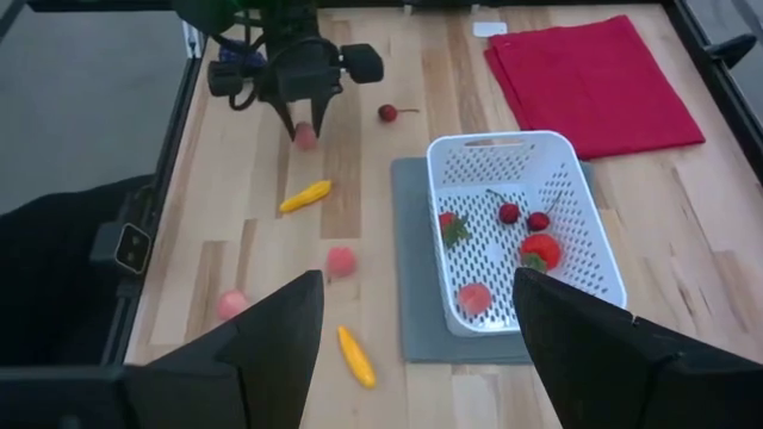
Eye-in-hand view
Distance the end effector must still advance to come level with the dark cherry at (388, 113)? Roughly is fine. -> 42 centimetres
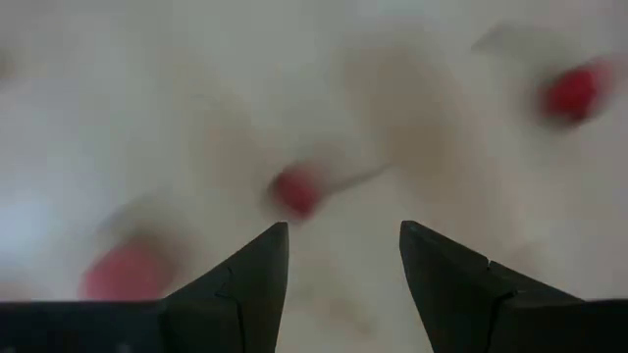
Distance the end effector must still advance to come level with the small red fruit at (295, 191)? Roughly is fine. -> 3 centimetres
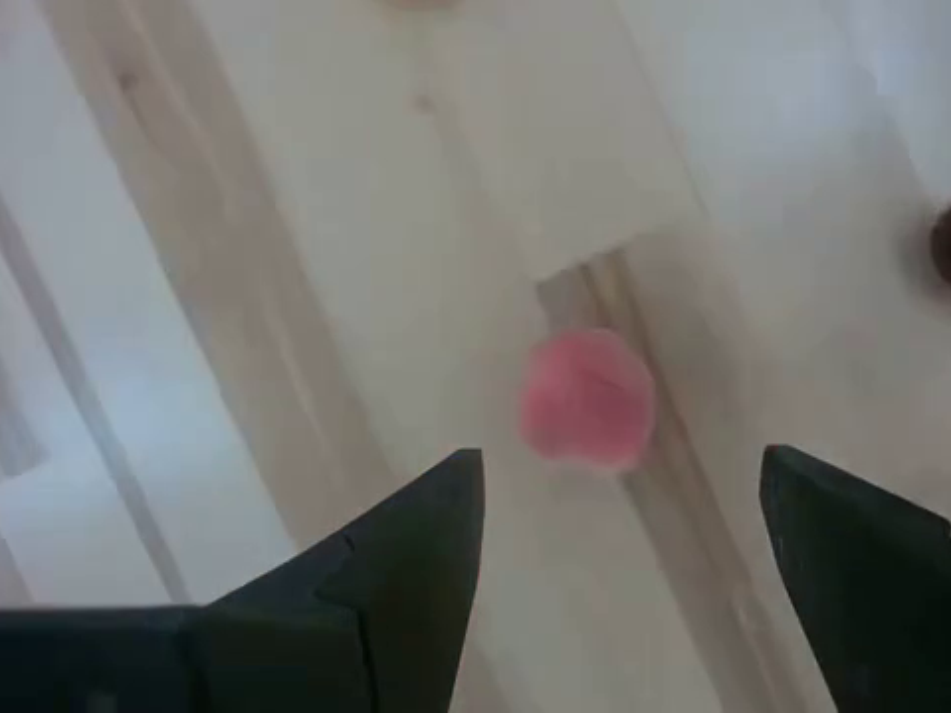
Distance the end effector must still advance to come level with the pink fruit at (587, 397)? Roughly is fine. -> 3 centimetres
